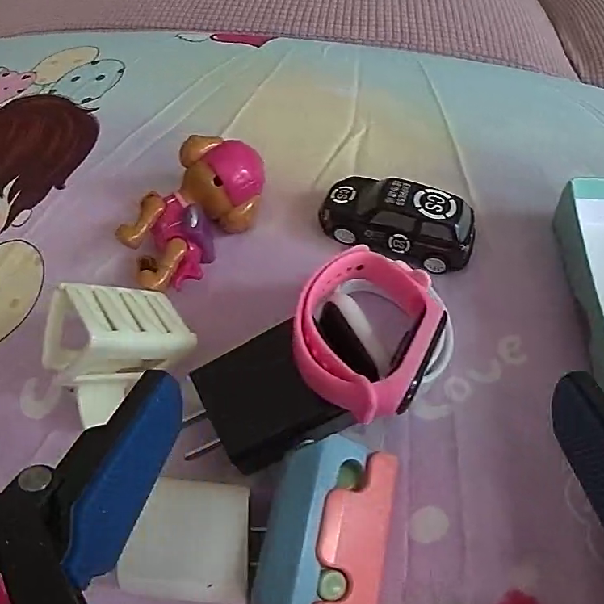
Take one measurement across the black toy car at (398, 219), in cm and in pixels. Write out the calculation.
Actual span ≈ 7.0 cm
Edges: (327, 195), (472, 244)
Apparent span = √((472 − 327)² + (244 − 195)²) = 153 px
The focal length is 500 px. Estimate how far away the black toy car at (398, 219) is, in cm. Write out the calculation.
Depth = focal length × actual span ÷ apparent span = 500 × 7.0 ÷ 153 = 22.9 cm
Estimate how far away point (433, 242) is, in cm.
21.5
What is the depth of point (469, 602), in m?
0.133
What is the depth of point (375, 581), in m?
0.126
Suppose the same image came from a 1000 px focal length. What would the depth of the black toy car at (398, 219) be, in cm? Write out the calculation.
Depth = focal length × actual span ÷ apparent span = 1000 × 7.0 ÷ 153 = 45.8 cm
